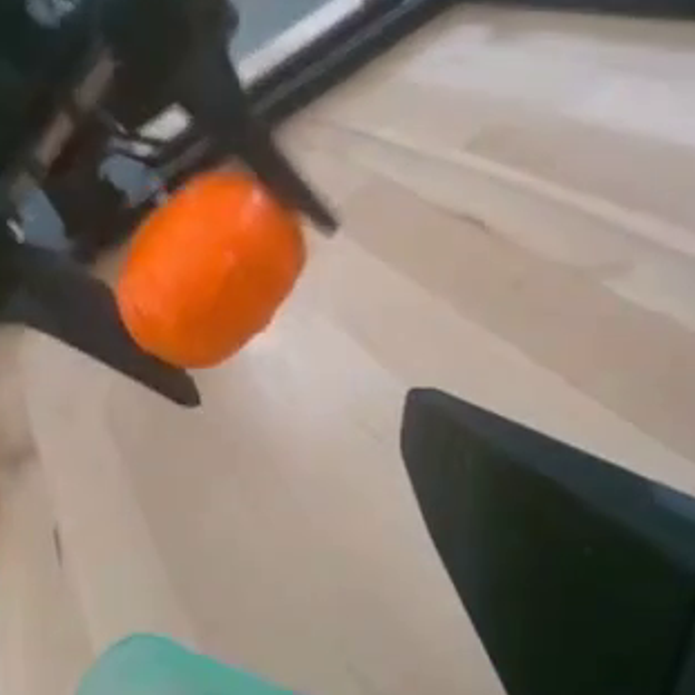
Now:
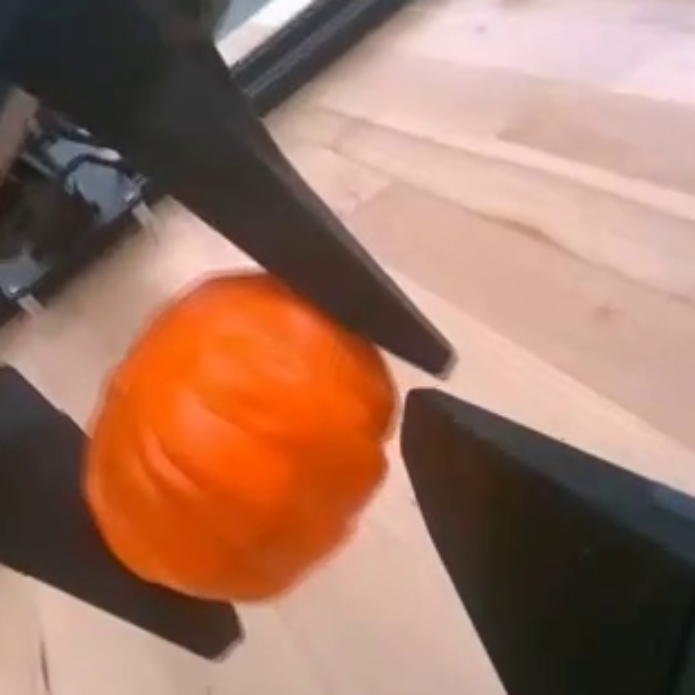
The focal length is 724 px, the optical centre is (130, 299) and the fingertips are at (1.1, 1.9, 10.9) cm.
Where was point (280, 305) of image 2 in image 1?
[247, 188]
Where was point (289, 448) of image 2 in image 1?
[243, 268]
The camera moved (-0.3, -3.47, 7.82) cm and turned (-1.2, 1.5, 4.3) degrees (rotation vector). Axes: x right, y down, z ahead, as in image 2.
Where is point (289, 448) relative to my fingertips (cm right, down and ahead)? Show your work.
Match in image 1: (243, 268)
Lens distortion: small
Without the rotation = (243, 268) rotated by (1.2, -1.5, -4.3) degrees = (221, 245)
Shift in y = 245 − 448 = -203 px
Pixels from centre = 245 − 299 = -54 px
Depth = (focal length × move down − pixels from centre × move ahead) / shift = (724 × (-3.47) − (-54) × 7.82) / (-203) = (-2512.28 − (-422.28)) / (-203) = -2090 / (-203) = 10.3 cm
Right of the camera = (x − centre x) × depth / focal length = (289 − 130) × 10.3 / 724 = 2.3 cm
Down from the camera = (y − centre y) × depth / focal length = (448 − 299) × 10.3 / 724 = 2.1 cm
From the fingertips = (right, down, depth) − fingertips = (2.3, 2.1, 10.3) − (1.1, 1.9, 10.9) = (1.2, 0.2, -0.6) cm
Would the fingertips close on that exact spot? yes
